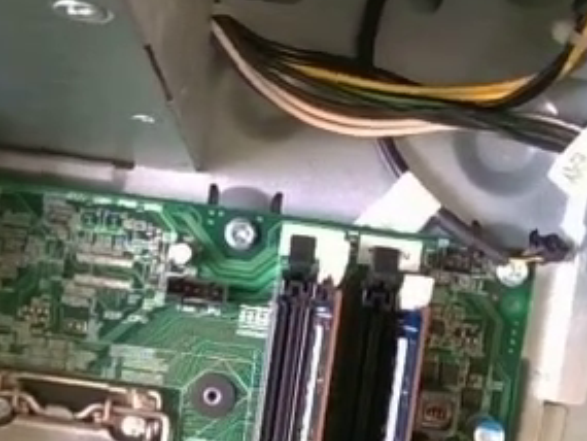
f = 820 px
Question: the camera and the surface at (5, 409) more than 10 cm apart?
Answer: yes

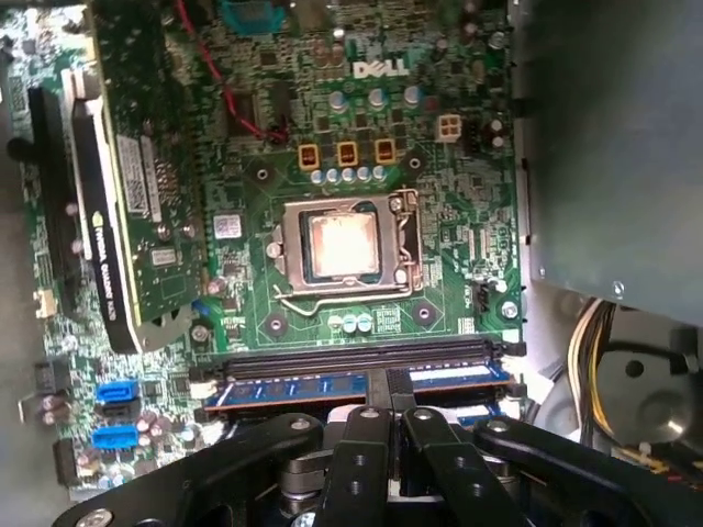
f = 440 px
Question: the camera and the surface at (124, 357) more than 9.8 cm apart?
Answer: yes

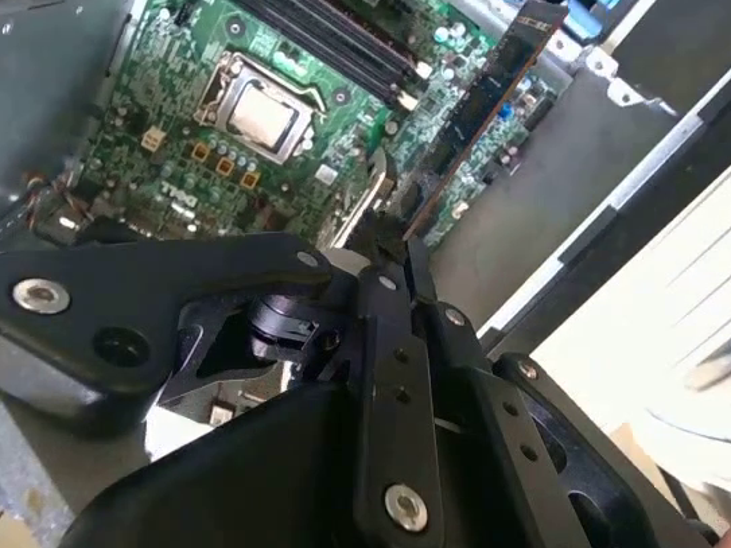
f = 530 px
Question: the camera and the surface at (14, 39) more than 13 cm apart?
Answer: yes

